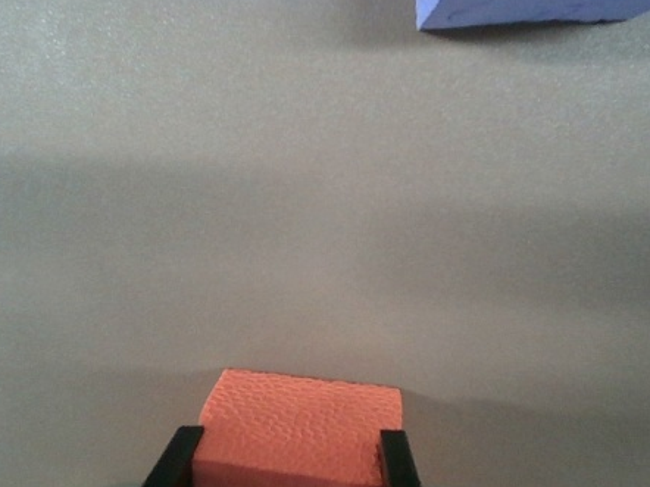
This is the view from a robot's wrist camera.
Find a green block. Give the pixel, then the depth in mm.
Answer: I don't see the green block anywhere in the frame.
Can the camera see the orange block right now? (Y/N)
Answer: Y
Work out how far point 621,367 is from the camera's viewpoint. Measure in mm.
Answer: approximately 183 millimeters
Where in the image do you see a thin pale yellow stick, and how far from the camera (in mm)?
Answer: I don't see any thin pale yellow stick in this image.
Give the 3D distance separating point 462,86 and point 28,61. Measure in mm.
Answer: approximately 135 millimeters
